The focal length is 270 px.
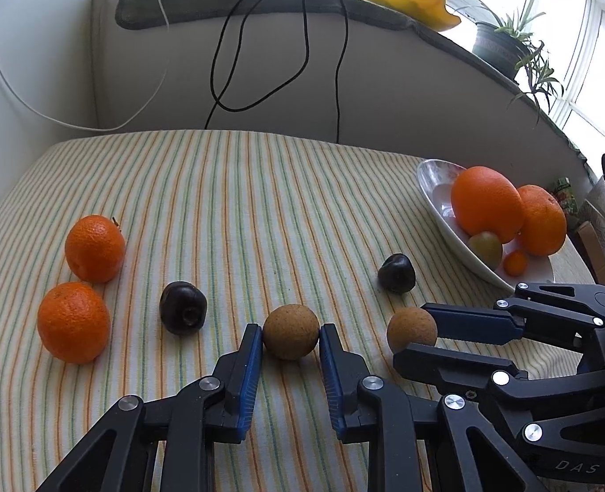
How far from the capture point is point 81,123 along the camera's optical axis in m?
0.269

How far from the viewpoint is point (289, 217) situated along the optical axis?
188 millimetres

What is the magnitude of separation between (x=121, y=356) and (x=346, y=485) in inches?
4.67

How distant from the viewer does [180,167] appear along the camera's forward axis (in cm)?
20.1

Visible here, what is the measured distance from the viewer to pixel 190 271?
142mm

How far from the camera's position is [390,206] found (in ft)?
0.748

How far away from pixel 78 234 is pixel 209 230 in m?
0.082

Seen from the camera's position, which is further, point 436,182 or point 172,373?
point 436,182

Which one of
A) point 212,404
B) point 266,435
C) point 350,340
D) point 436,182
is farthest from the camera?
point 436,182

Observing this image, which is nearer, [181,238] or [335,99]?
[181,238]

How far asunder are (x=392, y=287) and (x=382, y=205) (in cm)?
9.2

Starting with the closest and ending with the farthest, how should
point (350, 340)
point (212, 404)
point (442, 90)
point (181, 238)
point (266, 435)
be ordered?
point (212, 404), point (266, 435), point (350, 340), point (181, 238), point (442, 90)

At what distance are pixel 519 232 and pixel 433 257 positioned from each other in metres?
0.107

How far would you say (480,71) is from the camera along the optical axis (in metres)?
0.353

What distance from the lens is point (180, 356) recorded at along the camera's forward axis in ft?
0.359

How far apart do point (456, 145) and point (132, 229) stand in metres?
0.583

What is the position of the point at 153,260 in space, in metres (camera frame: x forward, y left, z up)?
(0.140, 0.086, -0.008)

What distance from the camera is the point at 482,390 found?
0.242ft

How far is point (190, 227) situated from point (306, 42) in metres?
0.297

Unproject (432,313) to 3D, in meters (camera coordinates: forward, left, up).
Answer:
(0.127, -0.068, -0.034)

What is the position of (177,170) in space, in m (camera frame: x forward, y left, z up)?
(0.198, 0.100, 0.062)

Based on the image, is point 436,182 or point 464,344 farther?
point 436,182

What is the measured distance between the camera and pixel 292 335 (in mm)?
110
